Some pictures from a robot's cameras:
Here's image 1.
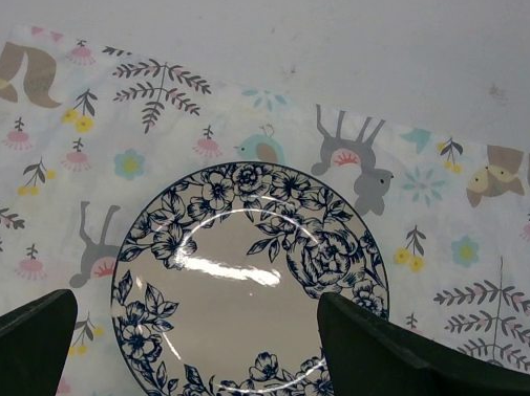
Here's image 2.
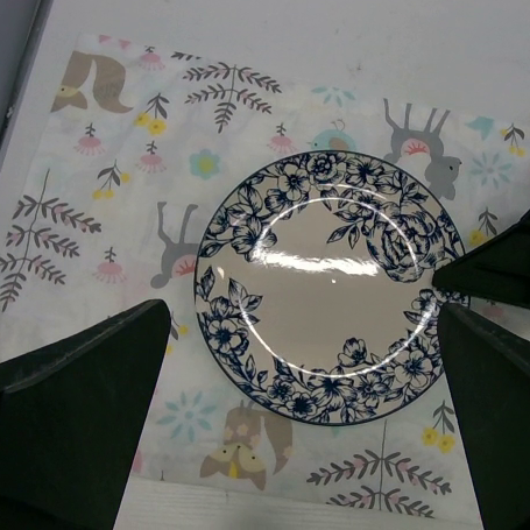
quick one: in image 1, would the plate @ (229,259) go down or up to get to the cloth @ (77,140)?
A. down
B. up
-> B
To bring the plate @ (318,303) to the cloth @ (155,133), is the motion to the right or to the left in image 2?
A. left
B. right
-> A
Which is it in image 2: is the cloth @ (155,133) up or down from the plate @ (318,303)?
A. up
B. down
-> A
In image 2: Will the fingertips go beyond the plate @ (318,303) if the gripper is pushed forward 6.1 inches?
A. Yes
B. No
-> A
